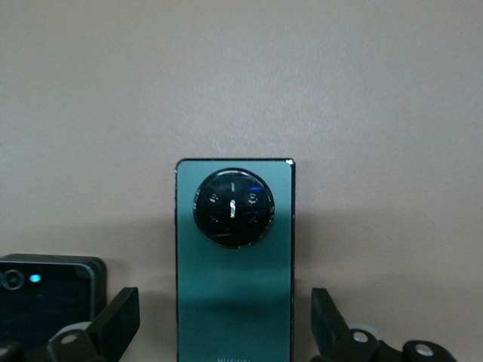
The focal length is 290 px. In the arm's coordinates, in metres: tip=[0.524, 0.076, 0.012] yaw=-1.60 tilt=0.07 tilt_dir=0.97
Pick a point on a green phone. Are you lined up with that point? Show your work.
Green phone: at (234, 264)
Where the gripper would land: (226, 291)
Error right in the image: about 0.006 m
Error up in the image: about 0.016 m
Image right, in the arm's axes = (cos(yaw), sin(yaw)) = (cos(-1.60), sin(-1.60)) = (-0.029, -1.000)
Image up, in the arm's axes = (-sin(yaw), cos(yaw)) = (1.000, -0.029)
Move = error right * image right + error up * image up = 0.006 * (-0.029, -1.000) + 0.016 * (1.000, -0.029) = (0.016, -0.006) m
Target = tip + move = (0.524, 0.076) + (0.016, -0.006) = (0.540, 0.070) m
Length of the move = sqrt(0.016^2 + (-0.006)^2) = 0.017 m
Lined up (within 0.02 m)? 0.017 < 0.02, so yes
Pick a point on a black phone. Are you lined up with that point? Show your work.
Black phone: at (44, 300)
Where the gripper would land: (226, 291)
Error right in the image: about -0.111 m
Error up in the image: about -0.007 m
Image right, in the arm's axes = (cos(yaw), sin(yaw)) = (cos(-1.60), sin(-1.60)) = (-0.029, -1.000)
Image up, in the arm's axes = (-sin(yaw), cos(yaw)) = (1.000, -0.029)
Move = error right * image right + error up * image up = -0.111 * (-0.029, -1.000) + (-0.007) * (1.000, -0.029) = (-0.004, 0.111) m
Target = tip + move = (0.524, 0.076) + (-0.004, 0.111) = (0.520, 0.187) m
Length of the move = sqrt((-0.004)^2 + 0.111^2) = 0.111 m
Lined up (within 0.02 m)? 0.111 >= 0.02, so no
